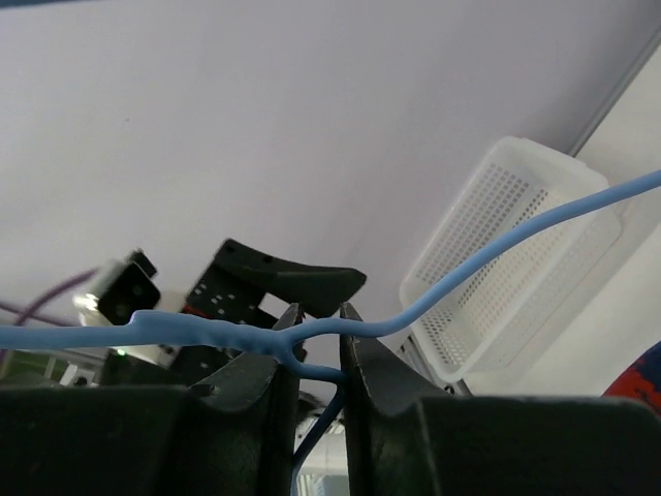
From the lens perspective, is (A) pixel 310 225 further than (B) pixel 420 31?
Yes

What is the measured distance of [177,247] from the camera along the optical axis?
68.6 centimetres

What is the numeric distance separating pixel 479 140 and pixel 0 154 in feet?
2.41

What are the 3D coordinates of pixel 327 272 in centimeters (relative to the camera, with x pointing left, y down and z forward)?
(0.2, 1.4, 27.0)

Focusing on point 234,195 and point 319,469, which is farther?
point 234,195

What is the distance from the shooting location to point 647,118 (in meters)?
0.56

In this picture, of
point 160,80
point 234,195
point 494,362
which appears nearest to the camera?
point 160,80

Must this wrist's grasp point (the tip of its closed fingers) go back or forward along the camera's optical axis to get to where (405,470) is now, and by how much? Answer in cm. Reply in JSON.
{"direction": "back", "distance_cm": 10.6}

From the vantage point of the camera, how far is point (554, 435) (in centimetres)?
3.2

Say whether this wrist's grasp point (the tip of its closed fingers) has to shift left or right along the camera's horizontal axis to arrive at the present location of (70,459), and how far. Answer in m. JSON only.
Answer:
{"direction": "left", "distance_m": 0.016}

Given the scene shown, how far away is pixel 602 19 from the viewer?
0.62 meters

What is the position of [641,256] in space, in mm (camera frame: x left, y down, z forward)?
(-389, 7, 500)

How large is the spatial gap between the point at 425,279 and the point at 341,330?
0.68 metres

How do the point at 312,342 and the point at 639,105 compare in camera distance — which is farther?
the point at 312,342

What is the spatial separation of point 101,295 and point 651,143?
2.185 ft

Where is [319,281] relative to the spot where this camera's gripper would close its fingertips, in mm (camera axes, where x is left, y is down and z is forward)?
(4, 0, 128)

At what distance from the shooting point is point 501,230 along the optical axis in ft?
2.37

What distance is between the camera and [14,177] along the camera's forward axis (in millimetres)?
593

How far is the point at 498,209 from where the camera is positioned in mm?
707

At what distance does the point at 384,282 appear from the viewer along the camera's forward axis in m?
0.79

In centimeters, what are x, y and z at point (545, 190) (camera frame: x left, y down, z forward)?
(-36.1, -10.2, 67.3)

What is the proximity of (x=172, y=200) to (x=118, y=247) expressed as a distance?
127 millimetres

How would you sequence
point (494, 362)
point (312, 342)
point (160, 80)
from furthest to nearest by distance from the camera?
point (312, 342) > point (494, 362) > point (160, 80)

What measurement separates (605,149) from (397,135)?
31.0cm

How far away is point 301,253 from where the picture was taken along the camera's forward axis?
0.73 metres

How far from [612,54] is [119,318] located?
79.2 centimetres

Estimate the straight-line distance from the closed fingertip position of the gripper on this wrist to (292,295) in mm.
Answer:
150
